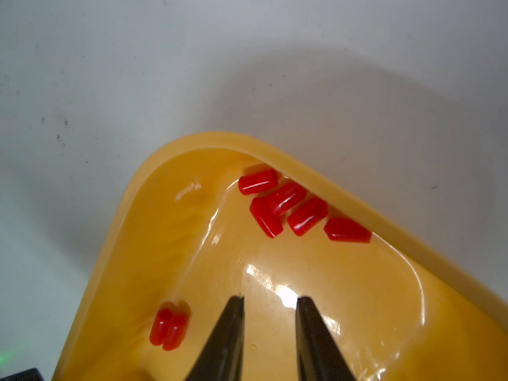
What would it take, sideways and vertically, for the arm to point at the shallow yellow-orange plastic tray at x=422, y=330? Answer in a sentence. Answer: To point right at the shallow yellow-orange plastic tray, I need to shift 8.1 centimeters right and 3.6 centimeters down.
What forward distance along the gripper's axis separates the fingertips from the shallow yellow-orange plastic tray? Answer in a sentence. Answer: For the fingertips to be even with the shallow yellow-orange plastic tray, the arm must advance 1.6 centimeters.
